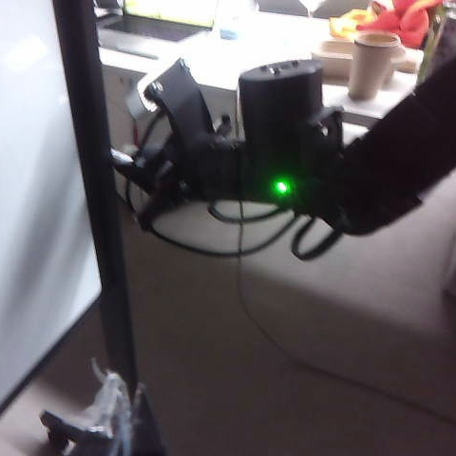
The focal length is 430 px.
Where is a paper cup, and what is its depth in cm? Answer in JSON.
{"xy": [375, 63], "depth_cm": 74.6}
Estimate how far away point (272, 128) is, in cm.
31.7
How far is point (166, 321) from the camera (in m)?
1.34
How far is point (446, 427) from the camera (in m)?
1.07
